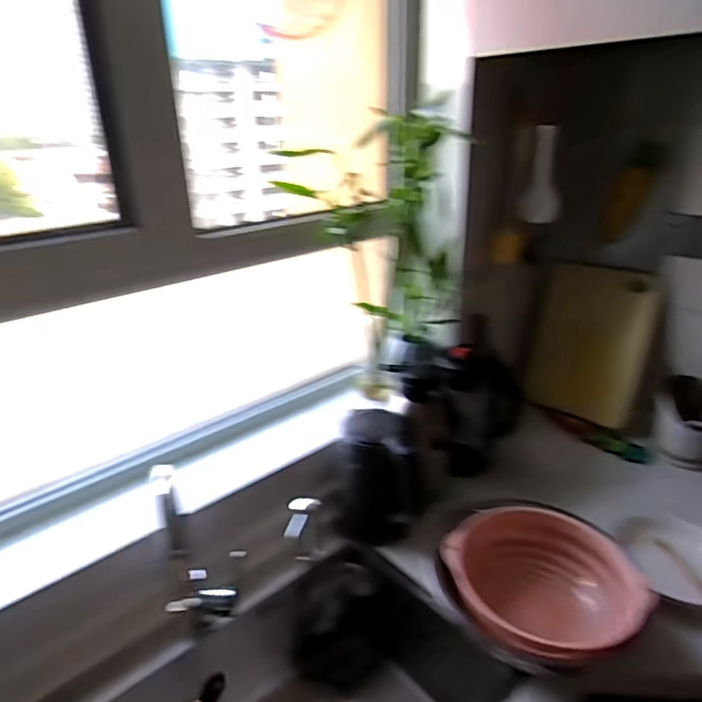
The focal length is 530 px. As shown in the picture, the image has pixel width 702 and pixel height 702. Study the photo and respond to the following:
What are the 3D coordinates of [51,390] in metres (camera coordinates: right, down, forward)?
(-0.545, 0.071, 0.973)

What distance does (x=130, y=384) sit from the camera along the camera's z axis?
42.35 inches

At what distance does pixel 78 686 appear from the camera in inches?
32.20

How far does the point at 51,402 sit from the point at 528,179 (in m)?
1.086

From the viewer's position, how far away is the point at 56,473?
98.1cm

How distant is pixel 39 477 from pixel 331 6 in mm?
1032

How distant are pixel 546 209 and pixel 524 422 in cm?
50.8

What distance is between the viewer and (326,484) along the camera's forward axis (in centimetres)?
102.4

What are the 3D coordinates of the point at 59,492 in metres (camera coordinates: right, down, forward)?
(-0.510, 0.247, 0.935)

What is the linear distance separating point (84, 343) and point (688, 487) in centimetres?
124.5

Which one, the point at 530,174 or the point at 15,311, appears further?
the point at 530,174

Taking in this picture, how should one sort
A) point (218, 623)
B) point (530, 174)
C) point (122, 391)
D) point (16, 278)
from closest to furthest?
point (218, 623), point (16, 278), point (122, 391), point (530, 174)

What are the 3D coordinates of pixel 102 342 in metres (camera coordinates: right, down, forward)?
(-0.477, -0.016, 1.025)

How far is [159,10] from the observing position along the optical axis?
31.59 inches

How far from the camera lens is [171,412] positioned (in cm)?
112.9

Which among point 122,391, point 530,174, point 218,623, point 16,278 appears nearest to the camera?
point 218,623

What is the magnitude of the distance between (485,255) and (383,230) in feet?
1.237

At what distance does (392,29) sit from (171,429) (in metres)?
0.968

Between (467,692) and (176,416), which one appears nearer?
(467,692)

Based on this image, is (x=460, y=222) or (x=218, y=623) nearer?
(x=218, y=623)

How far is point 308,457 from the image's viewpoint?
1.017 m

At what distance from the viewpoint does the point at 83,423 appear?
1021mm

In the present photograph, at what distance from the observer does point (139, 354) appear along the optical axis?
1079mm
